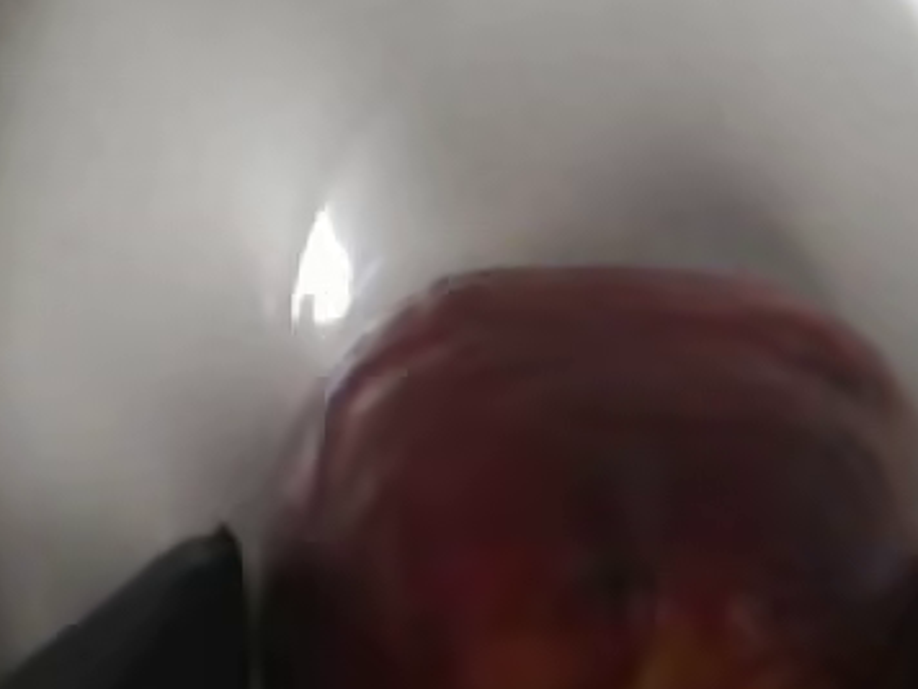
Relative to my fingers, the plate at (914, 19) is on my right.
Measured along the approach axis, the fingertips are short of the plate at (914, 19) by 4.8 centimeters.
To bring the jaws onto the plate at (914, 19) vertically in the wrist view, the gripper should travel 5.0 centimeters up.
